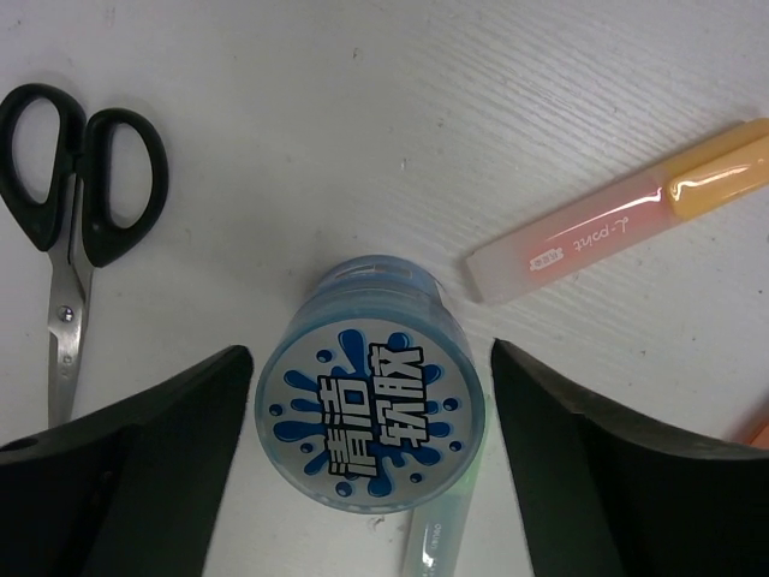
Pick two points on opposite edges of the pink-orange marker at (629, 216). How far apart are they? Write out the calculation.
Physical size: about 2.2 cm
Edge pixels: (614, 184), (640, 240)
Apparent size = sqrt((640 - 614)^2 + (240 - 184)^2) = 62 px
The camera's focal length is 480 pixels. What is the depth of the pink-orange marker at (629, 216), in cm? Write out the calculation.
Depth = focal length * physical size / apparent size = 480 * 2.2 / 62 = 17.0 cm
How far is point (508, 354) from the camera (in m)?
0.131
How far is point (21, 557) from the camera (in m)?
0.060
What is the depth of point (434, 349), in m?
0.123
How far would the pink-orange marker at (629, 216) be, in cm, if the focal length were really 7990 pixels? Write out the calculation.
Depth = focal length * physical size / apparent size = 7990 * 2.2 / 62 = 283.5 cm
